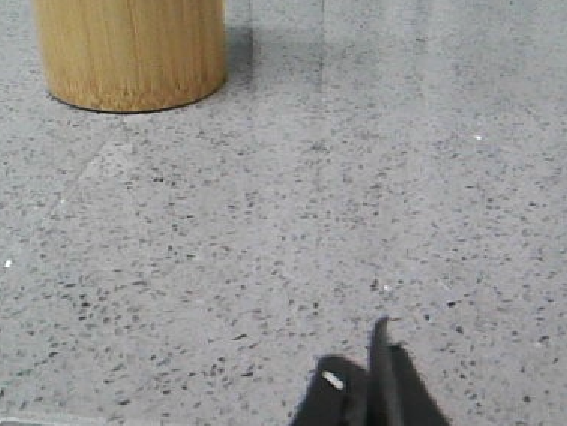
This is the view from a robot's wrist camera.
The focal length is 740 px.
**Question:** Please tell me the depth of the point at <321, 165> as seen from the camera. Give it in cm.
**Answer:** Roughly 28.3 cm.

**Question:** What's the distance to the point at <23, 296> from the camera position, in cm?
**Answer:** It's 22.2 cm away.

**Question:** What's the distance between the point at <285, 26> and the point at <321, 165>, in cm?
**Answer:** Looks like 15.6 cm.

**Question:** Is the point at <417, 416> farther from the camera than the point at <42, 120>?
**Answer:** no

